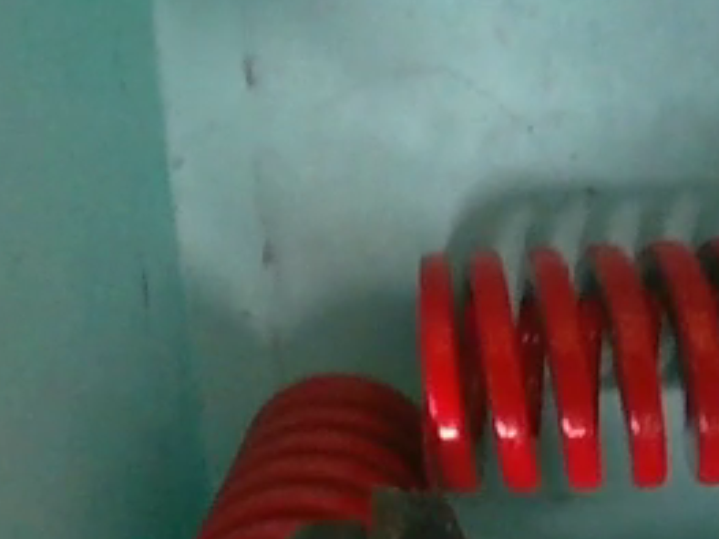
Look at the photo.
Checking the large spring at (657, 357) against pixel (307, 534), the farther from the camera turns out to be the large spring at (657, 357).
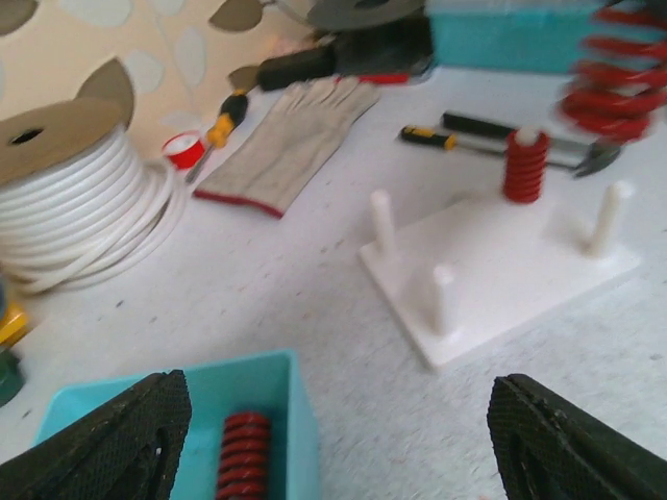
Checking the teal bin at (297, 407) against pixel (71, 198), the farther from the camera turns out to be pixel (71, 198).
